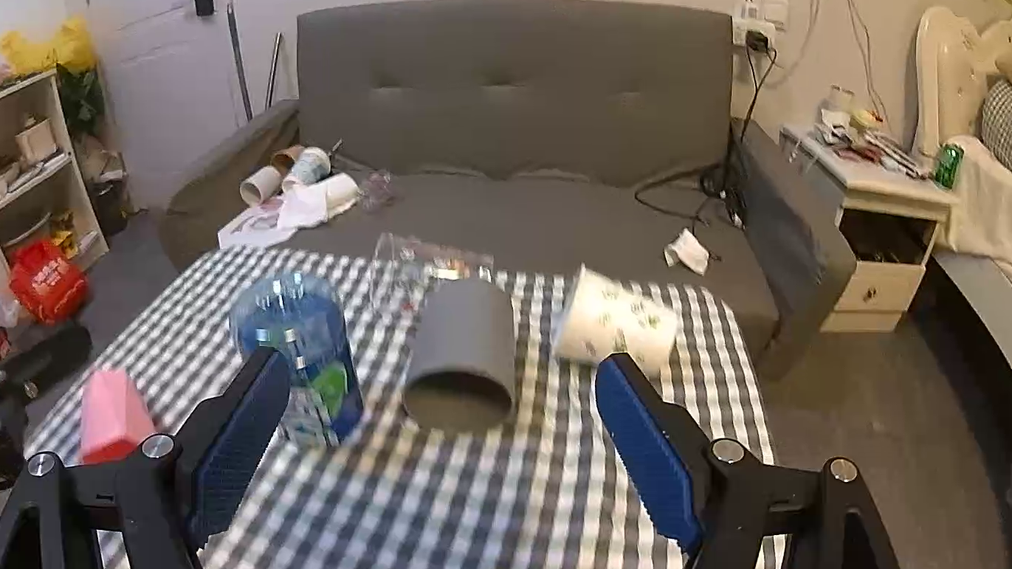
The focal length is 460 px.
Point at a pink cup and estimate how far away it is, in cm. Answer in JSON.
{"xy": [112, 414], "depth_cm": 22.5}
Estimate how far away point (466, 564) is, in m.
0.20
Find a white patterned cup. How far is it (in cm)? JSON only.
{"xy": [618, 318], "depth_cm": 29.7}
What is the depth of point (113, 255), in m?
1.53
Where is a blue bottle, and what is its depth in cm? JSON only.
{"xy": [304, 348], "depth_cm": 24.0}
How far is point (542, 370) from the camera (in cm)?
33.0
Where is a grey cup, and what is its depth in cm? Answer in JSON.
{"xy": [462, 344], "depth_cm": 27.5}
